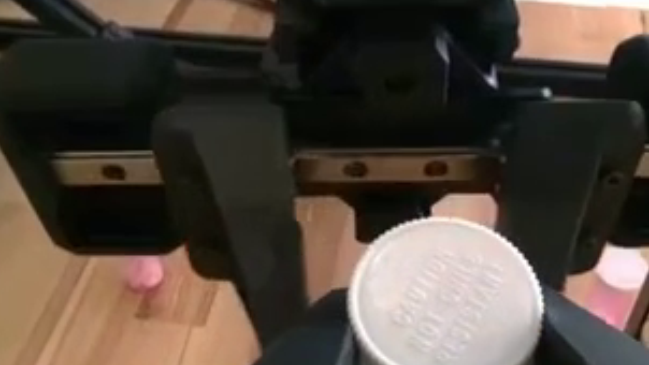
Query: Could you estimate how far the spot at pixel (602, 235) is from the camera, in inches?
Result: About 6.6 in.
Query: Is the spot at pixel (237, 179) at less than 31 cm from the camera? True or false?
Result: True.
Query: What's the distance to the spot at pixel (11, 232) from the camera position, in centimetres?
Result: About 47.0 cm.
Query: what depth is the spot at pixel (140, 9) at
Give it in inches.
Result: About 25.0 in.
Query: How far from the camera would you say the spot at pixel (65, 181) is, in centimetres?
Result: About 17.2 cm.
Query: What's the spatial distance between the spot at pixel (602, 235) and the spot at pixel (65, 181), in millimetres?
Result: About 131 mm.
